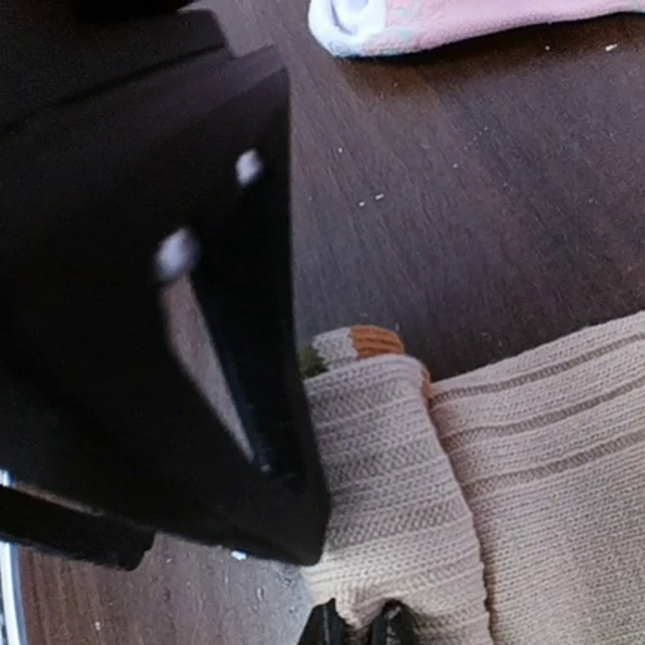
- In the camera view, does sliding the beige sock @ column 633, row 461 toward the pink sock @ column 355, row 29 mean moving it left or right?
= left
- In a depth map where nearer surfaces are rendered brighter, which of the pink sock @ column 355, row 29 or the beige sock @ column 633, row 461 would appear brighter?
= the beige sock
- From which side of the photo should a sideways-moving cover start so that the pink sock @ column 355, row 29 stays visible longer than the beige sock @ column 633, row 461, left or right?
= right
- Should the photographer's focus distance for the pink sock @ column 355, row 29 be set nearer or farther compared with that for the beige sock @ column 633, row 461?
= farther
